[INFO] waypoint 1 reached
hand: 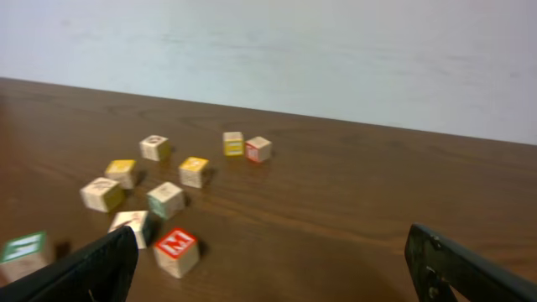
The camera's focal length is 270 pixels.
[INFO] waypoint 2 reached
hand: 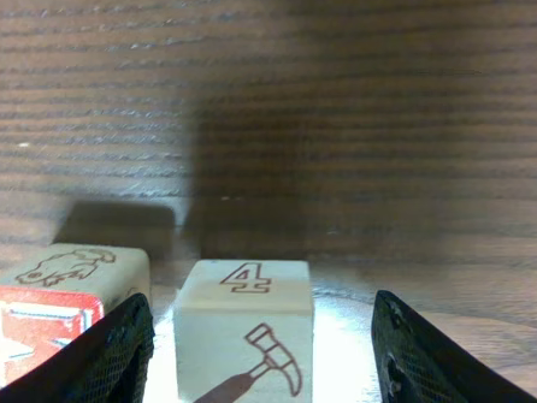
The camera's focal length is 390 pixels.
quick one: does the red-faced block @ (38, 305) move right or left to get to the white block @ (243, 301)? right
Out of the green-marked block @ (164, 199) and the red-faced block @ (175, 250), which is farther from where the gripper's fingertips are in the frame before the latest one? the green-marked block
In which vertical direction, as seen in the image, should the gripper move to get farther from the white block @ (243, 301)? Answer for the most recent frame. down
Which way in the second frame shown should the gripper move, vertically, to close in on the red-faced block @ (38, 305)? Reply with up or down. up
